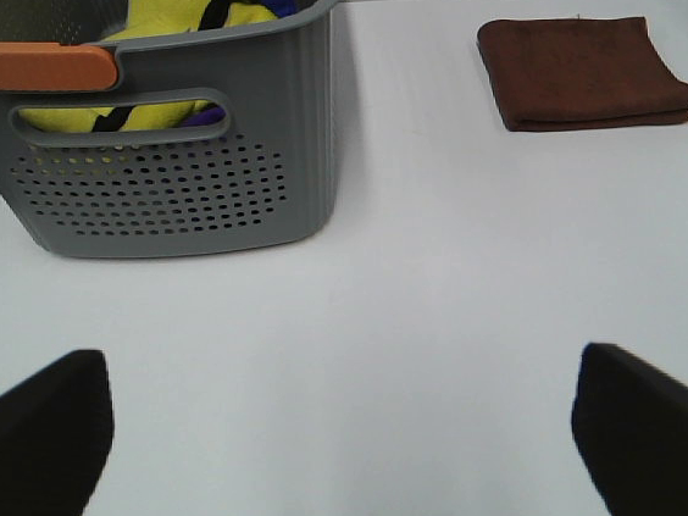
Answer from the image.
From the camera, how far is the point at (x=318, y=481)? Roughly is fine. Say it as you would aloud.
Answer: Thirty-five centimetres.
Which of the two, the point at (x=176, y=275) or the point at (x=486, y=133), is further from the camera?
Answer: The point at (x=486, y=133).
Find the depth of the point at (x=369, y=37). Roughly is fine. Say it as you would aloud.
Answer: Sixty centimetres.
